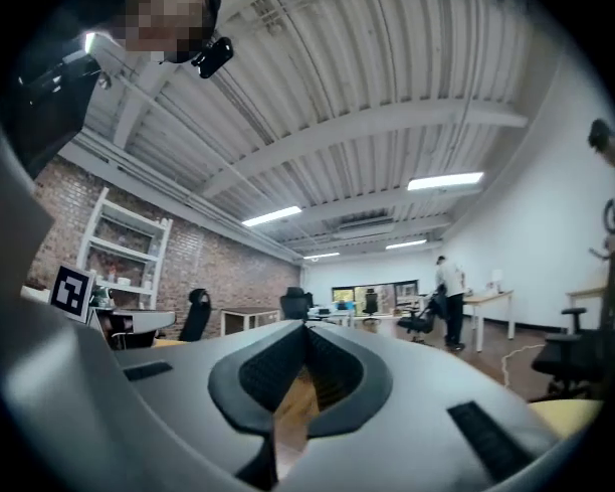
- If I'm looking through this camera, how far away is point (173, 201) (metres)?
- 2.056 metres.
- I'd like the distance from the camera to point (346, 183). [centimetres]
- 249.4 centimetres.
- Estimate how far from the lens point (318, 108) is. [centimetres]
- 129.4 centimetres.
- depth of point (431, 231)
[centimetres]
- 426.5 centimetres.
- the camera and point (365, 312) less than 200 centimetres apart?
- No.
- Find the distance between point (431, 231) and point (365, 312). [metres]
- 3.538 metres.
